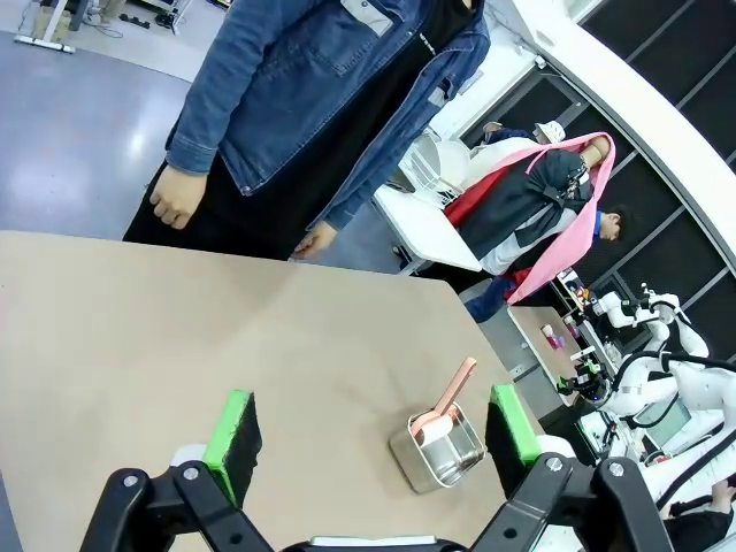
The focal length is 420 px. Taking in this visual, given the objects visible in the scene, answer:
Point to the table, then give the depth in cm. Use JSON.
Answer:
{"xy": [173, 321], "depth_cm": 49.2}

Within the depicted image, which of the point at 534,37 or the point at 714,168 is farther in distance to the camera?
the point at 534,37

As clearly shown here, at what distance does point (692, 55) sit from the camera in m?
2.906

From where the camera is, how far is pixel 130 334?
0.433 meters

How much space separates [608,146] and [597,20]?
3238 mm

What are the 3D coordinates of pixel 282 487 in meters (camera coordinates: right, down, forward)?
(-0.100, 0.241, 0.445)

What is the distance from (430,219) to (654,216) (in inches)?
131.68

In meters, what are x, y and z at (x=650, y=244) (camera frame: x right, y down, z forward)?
(2.933, -0.392, 3.627)

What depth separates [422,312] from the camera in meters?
1.018

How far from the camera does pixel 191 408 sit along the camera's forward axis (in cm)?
43.2

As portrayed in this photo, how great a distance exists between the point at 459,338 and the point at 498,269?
3.723ft

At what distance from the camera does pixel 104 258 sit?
466mm

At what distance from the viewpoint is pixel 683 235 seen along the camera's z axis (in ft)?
11.061

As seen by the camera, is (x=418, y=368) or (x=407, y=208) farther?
(x=407, y=208)

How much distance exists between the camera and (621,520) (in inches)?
2.87

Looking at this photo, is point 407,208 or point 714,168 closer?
point 407,208

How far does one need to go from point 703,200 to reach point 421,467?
415.6 centimetres

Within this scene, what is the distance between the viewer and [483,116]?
4.912m

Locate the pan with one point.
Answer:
[437,454]
